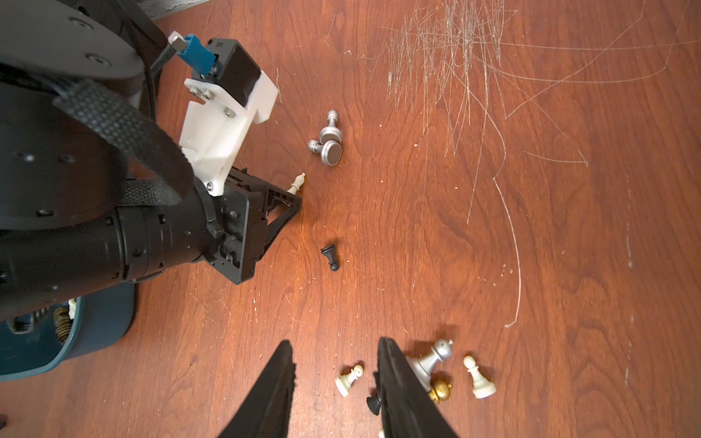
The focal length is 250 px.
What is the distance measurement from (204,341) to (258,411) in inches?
10.01

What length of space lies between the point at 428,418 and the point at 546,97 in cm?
26.3

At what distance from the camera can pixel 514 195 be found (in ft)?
0.674

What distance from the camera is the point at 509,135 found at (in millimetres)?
216

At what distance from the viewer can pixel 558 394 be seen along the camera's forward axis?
172 millimetres

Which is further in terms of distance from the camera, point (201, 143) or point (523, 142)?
point (523, 142)

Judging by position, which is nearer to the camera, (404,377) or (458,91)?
(404,377)

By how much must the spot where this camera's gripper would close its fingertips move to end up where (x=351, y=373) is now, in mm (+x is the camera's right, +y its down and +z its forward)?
(10, 75, 114)

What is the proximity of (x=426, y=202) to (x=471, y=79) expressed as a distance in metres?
0.121

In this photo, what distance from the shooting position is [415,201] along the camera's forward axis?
0.229 m

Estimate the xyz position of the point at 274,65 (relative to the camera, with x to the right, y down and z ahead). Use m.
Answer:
(-0.085, -0.184, 0.323)

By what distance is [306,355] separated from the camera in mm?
230

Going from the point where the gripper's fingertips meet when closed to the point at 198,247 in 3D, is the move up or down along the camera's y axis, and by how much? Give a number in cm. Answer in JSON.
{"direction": "up", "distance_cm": 3.0}

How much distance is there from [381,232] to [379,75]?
163 mm

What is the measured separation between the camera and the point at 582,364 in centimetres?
17.2

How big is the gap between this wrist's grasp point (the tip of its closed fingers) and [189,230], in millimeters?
125

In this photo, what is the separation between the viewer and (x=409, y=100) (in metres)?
0.252

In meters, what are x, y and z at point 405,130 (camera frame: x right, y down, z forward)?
(0.067, -0.079, 0.247)

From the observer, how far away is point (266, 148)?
296 millimetres

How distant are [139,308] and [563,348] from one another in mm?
430

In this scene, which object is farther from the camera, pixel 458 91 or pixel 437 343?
pixel 458 91

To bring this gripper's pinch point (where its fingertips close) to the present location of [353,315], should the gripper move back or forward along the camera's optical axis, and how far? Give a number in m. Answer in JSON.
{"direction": "forward", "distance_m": 0.129}

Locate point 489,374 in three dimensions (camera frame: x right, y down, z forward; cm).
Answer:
(11.4, 11.2, 18.6)

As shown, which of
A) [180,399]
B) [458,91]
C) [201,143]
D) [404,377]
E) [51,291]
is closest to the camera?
[404,377]

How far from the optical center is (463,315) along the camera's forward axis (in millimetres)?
199

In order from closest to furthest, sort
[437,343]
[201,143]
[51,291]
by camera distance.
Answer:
1. [51,291]
2. [201,143]
3. [437,343]

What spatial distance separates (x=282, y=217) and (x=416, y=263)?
0.128 metres
